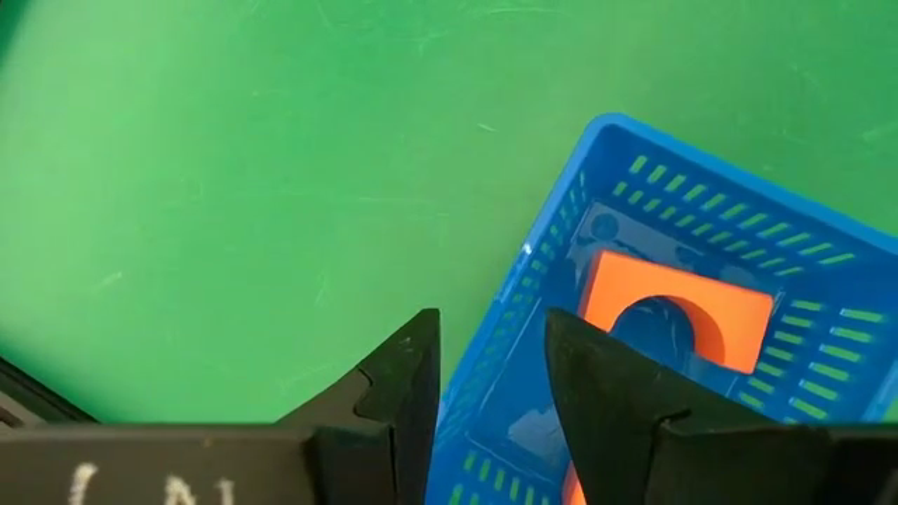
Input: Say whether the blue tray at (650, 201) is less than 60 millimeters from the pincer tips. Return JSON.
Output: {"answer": false}
